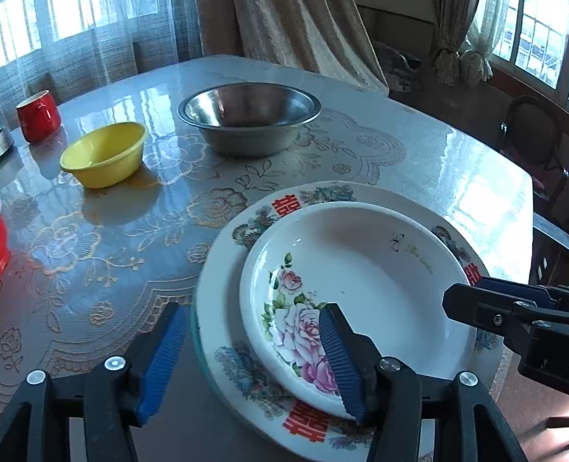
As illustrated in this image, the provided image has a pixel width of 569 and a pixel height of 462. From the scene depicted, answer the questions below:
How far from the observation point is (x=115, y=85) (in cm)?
58.7

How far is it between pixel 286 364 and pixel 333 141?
0.30 m

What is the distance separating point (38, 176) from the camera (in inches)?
11.41

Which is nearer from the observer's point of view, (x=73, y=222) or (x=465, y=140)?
(x=73, y=222)

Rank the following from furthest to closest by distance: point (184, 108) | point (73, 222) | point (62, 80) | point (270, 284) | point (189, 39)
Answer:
1. point (189, 39)
2. point (62, 80)
3. point (184, 108)
4. point (73, 222)
5. point (270, 284)

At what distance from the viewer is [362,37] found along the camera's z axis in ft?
3.88

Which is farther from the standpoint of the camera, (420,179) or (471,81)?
(471,81)

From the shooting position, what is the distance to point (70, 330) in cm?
15.4

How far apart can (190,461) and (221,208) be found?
8.17 inches

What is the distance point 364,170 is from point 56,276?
1.105 feet

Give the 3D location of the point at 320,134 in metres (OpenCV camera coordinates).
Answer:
(0.052, -0.134, 0.375)

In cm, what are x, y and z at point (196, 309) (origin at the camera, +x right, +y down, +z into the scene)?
(-4.5, 4.1, 13.8)

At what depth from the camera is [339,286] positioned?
18.3cm

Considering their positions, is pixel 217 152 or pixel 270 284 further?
pixel 217 152

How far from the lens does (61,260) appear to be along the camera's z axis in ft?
0.64

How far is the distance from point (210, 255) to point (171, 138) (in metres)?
0.26

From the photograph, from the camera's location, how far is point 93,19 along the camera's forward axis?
1.901 ft

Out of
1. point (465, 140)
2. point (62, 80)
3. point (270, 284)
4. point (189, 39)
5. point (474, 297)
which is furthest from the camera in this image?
point (189, 39)

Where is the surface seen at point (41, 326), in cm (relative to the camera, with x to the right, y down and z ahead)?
(-18.7, 7.6, 14.9)

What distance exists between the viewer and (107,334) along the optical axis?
0.16 metres

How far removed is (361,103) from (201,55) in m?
0.77

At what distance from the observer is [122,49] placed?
751 mm
